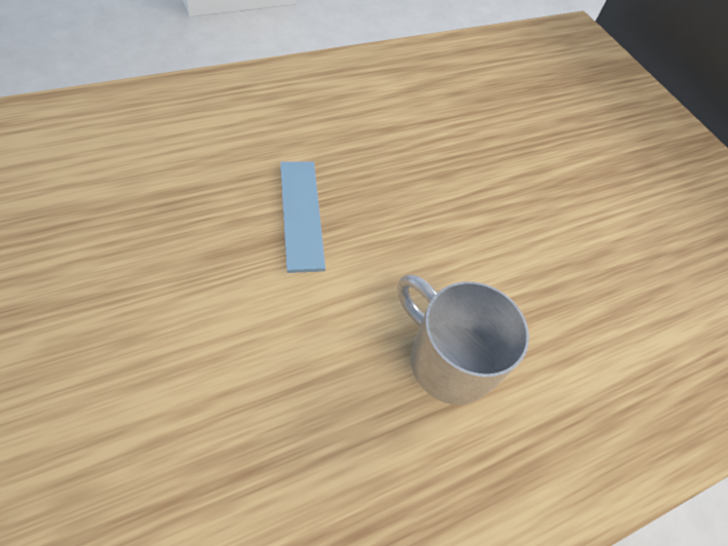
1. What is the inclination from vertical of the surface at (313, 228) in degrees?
90
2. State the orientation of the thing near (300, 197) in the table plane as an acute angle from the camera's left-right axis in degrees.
83
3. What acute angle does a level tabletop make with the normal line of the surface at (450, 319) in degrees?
6
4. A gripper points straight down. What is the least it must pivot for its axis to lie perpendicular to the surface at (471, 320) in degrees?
86
